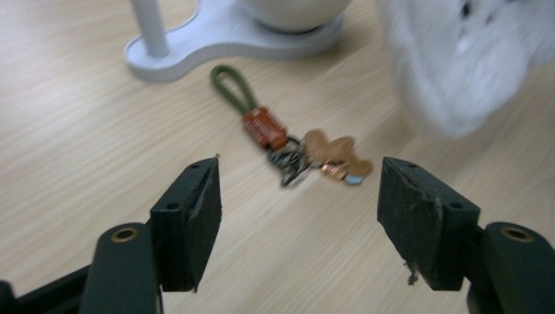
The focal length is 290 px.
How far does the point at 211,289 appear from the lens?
0.16m

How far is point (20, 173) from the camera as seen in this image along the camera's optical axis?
189 millimetres

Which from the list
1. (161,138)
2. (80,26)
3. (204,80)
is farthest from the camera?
(80,26)

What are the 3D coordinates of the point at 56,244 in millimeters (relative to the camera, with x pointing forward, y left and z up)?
(165, 130, -51)

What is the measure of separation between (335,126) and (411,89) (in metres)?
0.10

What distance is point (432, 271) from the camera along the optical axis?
0.07 m

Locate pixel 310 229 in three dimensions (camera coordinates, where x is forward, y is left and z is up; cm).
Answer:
(18.7, -2.2, -4.8)

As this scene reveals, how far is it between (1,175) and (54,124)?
4.8 centimetres

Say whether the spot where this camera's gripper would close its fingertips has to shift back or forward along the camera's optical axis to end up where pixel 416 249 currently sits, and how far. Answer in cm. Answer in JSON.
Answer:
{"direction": "back", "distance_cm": 3.4}

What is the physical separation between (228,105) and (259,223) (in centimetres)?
11.1

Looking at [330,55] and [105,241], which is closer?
[105,241]

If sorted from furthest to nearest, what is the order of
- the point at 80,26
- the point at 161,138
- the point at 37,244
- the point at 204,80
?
1. the point at 80,26
2. the point at 204,80
3. the point at 161,138
4. the point at 37,244

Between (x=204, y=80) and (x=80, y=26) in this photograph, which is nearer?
(x=204, y=80)

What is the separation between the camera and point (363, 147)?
23.4cm

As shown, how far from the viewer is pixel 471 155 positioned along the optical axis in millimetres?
242

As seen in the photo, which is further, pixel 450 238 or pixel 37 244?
pixel 37 244

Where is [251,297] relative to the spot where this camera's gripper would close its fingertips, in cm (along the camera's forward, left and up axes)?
(4.6, 2.4, -7.2)

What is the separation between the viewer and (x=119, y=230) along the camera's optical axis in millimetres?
68

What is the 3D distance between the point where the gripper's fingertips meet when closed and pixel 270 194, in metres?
0.09

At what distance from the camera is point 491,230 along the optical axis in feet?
0.21

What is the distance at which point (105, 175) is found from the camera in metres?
0.20

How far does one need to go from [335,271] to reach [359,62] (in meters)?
0.22

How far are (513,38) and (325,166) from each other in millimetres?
137

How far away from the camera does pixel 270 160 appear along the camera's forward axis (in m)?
0.21

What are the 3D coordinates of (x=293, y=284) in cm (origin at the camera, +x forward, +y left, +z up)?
(16.6, -0.9, -7.5)

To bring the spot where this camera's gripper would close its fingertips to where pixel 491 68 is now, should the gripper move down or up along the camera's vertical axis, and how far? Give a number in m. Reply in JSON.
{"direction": "up", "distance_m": 0.059}

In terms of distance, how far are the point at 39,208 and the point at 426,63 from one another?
0.780 feet
